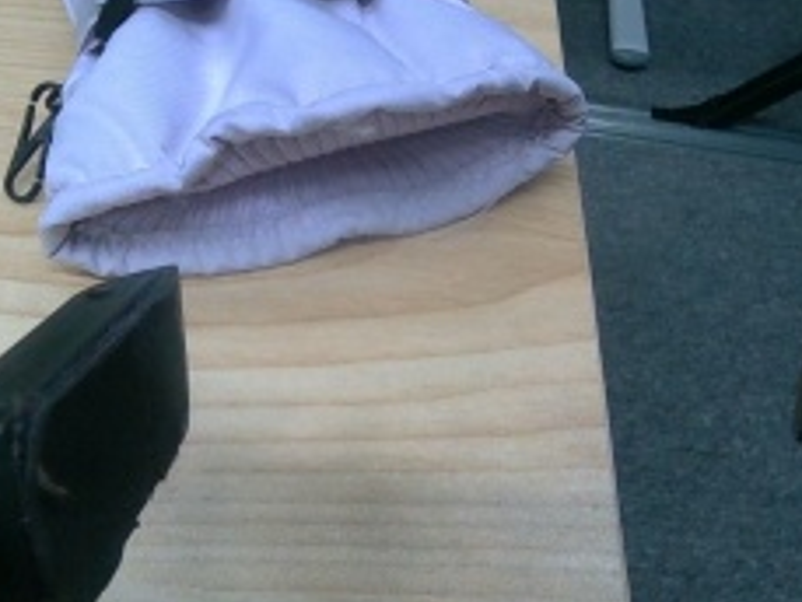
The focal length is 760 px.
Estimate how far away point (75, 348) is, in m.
0.07
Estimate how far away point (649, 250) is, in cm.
107.6
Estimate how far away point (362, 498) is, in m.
0.13
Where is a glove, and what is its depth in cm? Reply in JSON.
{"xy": [306, 110], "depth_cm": 14.4}
